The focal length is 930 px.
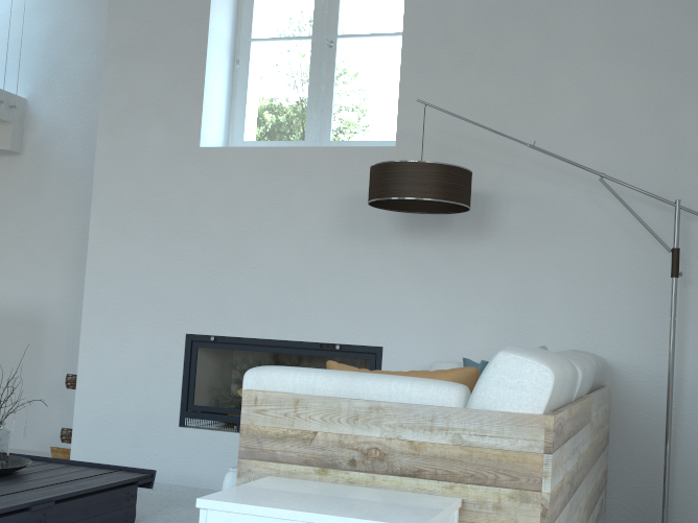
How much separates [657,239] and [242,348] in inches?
85.7

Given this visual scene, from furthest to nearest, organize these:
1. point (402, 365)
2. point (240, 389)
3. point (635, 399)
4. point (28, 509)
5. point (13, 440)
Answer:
point (13, 440)
point (240, 389)
point (402, 365)
point (635, 399)
point (28, 509)

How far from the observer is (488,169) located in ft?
14.9

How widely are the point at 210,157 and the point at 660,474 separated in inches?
111

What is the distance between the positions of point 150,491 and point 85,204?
6.77ft

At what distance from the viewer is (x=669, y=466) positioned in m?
4.00

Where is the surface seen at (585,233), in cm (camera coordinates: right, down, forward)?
(112, -13, 437)

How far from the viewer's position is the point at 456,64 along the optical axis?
466 centimetres

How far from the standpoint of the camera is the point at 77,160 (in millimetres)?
5994

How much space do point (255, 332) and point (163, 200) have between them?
922 millimetres

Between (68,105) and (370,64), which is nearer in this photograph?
(370,64)

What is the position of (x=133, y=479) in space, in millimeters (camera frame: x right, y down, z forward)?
(-907, 919, 3918)

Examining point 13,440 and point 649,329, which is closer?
point 649,329

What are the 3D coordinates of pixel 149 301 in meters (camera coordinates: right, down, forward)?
(-1.09, 0.22, 5.11)

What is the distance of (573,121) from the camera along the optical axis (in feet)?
14.6

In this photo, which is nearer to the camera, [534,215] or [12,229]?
[534,215]

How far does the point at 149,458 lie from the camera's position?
5.02 meters

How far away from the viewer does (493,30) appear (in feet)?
15.1

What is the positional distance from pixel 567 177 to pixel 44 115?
3513mm

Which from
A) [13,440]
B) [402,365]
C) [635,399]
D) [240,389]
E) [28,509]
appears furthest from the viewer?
[13,440]

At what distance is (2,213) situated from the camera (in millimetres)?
6147

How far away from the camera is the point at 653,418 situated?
419 centimetres

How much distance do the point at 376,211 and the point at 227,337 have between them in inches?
41.5
